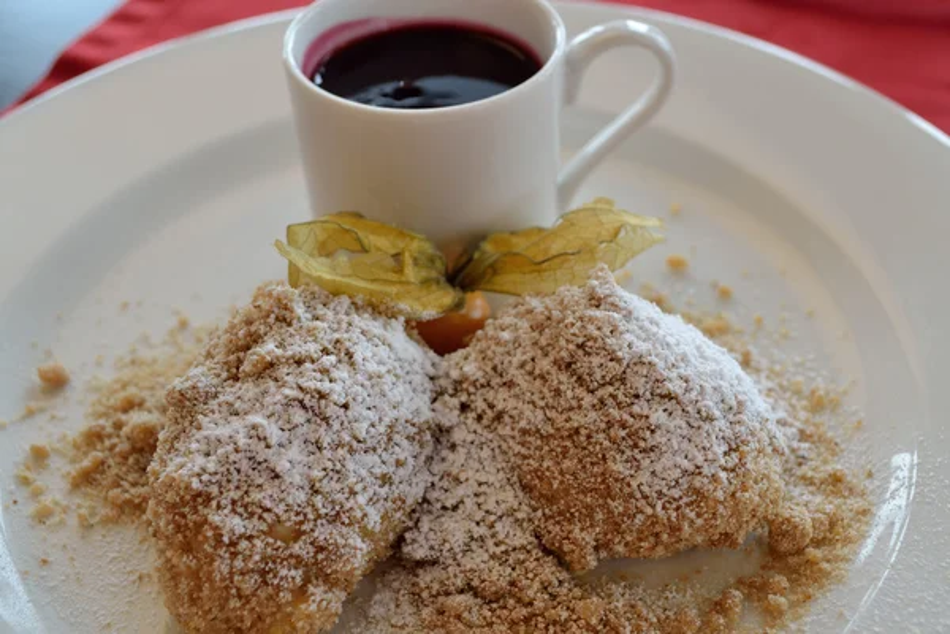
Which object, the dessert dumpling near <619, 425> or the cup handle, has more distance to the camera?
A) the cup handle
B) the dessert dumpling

A)

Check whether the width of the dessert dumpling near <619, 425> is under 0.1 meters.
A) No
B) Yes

B)

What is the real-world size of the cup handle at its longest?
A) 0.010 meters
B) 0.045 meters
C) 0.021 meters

B)

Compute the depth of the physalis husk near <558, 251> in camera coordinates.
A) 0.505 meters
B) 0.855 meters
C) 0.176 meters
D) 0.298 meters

D)

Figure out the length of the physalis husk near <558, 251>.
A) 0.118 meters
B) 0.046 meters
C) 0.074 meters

B)

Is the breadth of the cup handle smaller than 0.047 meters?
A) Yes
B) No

A)

